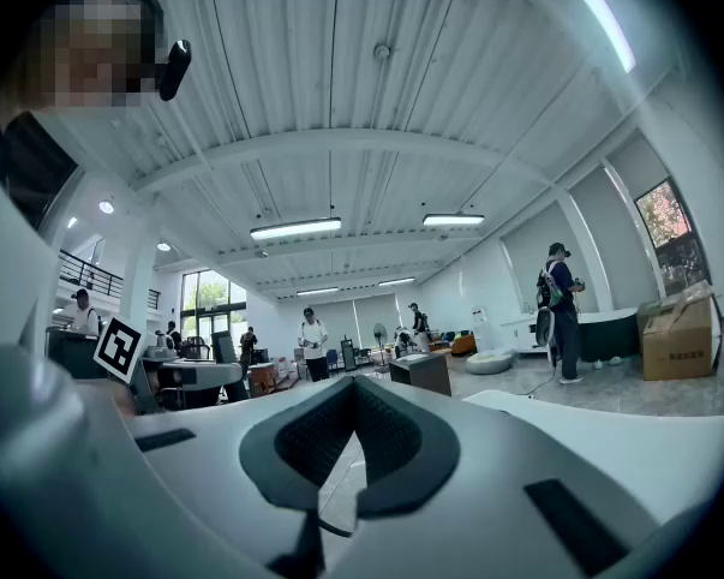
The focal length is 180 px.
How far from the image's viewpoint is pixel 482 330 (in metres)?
3.982

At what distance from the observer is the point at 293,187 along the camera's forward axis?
1.897 m

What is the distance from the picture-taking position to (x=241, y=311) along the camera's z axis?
5.747 metres

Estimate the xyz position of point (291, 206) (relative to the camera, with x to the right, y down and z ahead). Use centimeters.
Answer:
(-92.2, -109.3, 217.3)

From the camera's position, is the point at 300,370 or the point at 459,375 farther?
the point at 300,370

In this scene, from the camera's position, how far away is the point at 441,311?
5.491 meters

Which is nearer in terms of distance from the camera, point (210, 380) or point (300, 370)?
point (210, 380)

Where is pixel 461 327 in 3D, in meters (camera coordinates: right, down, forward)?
(2.837, 1.073, 4.782)

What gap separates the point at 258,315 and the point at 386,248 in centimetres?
461.7

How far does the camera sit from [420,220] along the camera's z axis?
3.082 meters

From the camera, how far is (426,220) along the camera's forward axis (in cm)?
246.0

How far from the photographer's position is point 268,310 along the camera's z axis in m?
5.588

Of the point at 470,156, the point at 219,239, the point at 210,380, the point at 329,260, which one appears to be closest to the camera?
the point at 210,380

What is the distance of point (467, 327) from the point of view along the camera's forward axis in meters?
4.549

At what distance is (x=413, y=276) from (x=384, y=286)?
0.917 metres

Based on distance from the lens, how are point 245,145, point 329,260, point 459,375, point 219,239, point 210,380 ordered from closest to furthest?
point 210,380 < point 245,145 < point 219,239 < point 459,375 < point 329,260

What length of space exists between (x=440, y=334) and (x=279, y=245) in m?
5.343

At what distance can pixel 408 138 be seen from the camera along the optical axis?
1414mm

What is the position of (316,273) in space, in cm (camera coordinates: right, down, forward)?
(-117.7, -42.1, 461.1)

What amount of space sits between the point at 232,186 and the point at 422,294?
211.38 inches

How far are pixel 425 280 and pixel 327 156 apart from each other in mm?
5069

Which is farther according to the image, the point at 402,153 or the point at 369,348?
the point at 369,348

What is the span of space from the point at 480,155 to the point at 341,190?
1.703m
